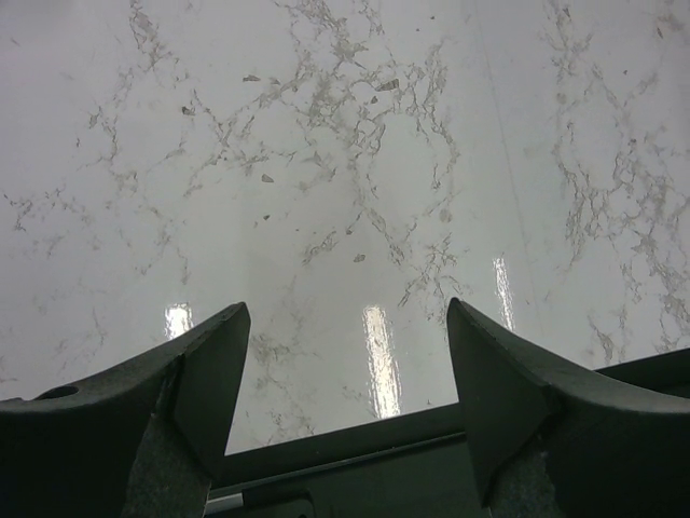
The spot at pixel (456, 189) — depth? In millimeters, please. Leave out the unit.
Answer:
401
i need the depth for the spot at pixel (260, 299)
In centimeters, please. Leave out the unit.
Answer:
34.7
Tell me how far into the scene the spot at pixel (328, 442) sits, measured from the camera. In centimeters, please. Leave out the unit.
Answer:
34.5
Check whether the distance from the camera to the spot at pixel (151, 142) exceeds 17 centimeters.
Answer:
yes
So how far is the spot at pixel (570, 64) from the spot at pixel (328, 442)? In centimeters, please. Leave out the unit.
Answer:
45.7
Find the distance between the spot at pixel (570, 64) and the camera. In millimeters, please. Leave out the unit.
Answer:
453
